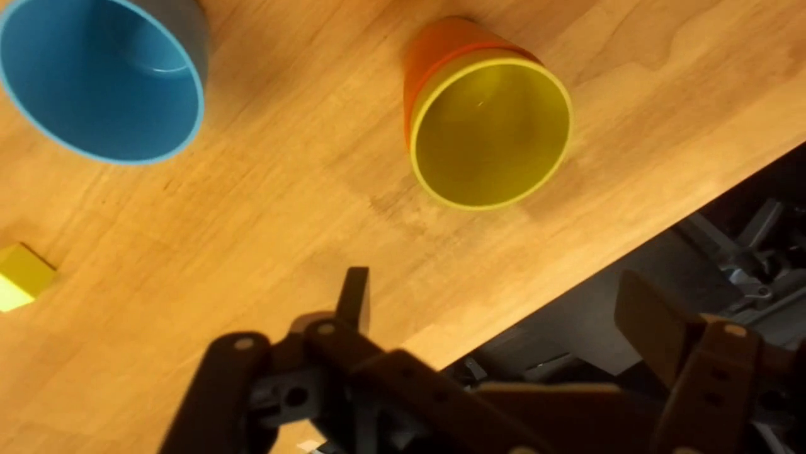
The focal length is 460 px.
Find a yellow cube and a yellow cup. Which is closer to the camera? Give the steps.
Yellow cube: at (26, 273), depth ≈ 33.6 cm
Yellow cup: at (488, 131), depth ≈ 27.3 cm
Depths: 27.3 < 33.6
Closer to the camera: yellow cup
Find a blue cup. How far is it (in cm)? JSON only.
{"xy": [104, 57], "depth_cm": 25.0}
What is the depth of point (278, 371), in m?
0.109
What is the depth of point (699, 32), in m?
0.304
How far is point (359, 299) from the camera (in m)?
0.133
